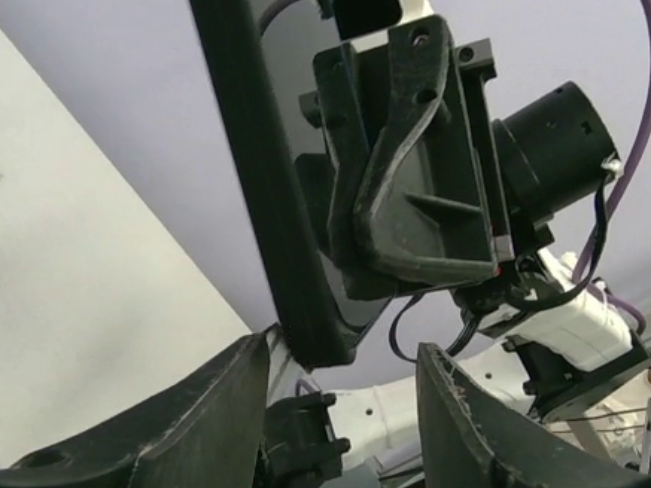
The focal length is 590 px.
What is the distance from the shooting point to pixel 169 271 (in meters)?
0.733

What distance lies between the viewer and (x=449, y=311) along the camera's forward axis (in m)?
0.841

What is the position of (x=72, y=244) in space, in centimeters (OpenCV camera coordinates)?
(-26.2, 0.2, 62.1)

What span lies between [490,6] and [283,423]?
53.8 cm

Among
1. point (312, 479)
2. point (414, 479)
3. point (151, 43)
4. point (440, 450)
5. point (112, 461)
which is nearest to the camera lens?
point (112, 461)

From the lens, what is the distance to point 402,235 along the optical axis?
174 mm

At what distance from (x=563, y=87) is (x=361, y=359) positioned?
63.8cm

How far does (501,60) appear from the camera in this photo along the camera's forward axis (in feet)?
2.385

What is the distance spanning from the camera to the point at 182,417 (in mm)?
92

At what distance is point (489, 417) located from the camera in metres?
0.091

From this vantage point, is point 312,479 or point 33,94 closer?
point 312,479

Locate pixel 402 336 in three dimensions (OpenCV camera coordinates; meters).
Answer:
(0.116, 0.139, 0.862)

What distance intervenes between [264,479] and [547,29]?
606mm

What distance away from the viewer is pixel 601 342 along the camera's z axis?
474 millimetres

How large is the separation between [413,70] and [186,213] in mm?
659

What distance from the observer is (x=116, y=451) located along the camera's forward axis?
7.8 cm

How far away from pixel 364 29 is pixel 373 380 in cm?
70.4

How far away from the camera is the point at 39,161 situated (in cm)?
65.5

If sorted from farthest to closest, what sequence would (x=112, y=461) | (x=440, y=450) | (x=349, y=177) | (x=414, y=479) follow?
(x=414, y=479) → (x=349, y=177) → (x=440, y=450) → (x=112, y=461)

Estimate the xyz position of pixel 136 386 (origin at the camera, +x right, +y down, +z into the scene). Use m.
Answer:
(-0.186, 0.141, 0.579)

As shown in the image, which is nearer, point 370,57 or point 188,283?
point 370,57

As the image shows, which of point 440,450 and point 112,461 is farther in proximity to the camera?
point 440,450

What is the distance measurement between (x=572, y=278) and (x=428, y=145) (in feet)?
0.857
